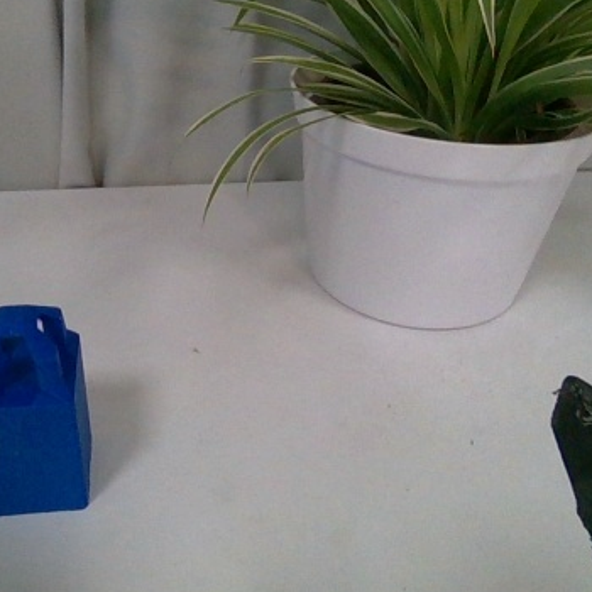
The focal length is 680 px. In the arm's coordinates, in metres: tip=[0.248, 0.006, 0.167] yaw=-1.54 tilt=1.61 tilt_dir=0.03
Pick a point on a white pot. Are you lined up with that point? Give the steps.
White pot: pixel (432, 234)
Going straight down, the gripper lands: below the picture
Gap right in the picture ≈ 0.116 m
Gap up in the picture ≈ 0.255 m
Picture right, in the arm's axes = (cos(yaw), sin(yaw)) = (cos(-1.54), sin(-1.54)) = (0.031, -1.000)
Picture up, in the arm's axes = (-sin(yaw), cos(yaw)) = (1.000, 0.031)
Move = gap right × picture right + gap up × picture up = 0.116 × (0.031, -1.000) + 0.255 × (1.000, 0.031) = (0.259, -0.108) m
New position = tip + move = (0.248, 0.006) + (0.259, -0.108) = (0.507, -0.102) m
Length of the move = √(0.259² + (-0.108)²) = 0.281 m
Lined up (within 0.02 m)? 0.281 ≥ 0.02, so no
